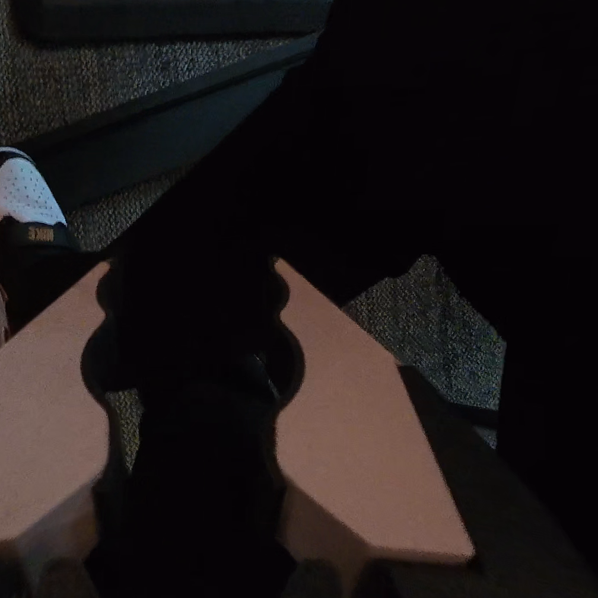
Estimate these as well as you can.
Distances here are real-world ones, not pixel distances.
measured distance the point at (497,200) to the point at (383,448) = 0.170 metres
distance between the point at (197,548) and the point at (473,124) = 0.231 metres
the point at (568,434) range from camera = 0.215 metres
